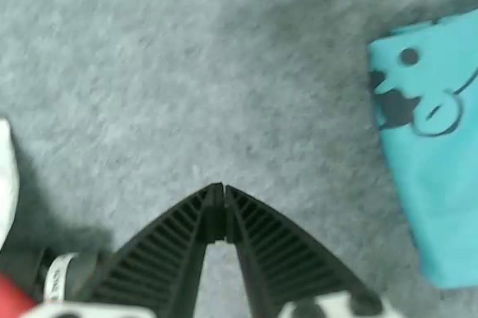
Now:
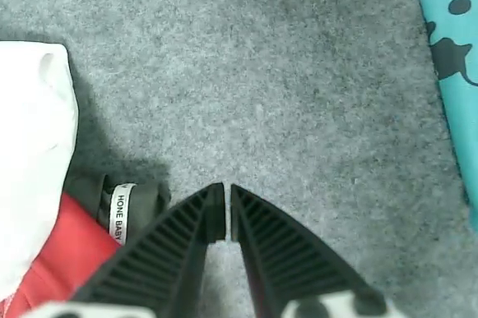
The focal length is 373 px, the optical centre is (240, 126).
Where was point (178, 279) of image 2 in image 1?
on the gripper
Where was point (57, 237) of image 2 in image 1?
out of view
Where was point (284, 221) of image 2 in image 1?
on the gripper
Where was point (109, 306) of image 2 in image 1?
on the gripper
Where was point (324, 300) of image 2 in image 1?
on the gripper
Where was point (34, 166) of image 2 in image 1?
out of view
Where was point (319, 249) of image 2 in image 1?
on the gripper
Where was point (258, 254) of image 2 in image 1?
on the gripper
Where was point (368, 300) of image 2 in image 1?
on the gripper
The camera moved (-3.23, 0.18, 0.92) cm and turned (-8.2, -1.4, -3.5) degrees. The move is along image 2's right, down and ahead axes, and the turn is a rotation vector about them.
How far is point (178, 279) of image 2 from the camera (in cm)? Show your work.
In image 1: it moves with the camera, so can't triangulate
Estimated depth ≈ 8.8 cm
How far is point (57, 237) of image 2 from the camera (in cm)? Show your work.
In image 1: out of view, so can't triangulate
Estimated depth ≈ 18.3 cm
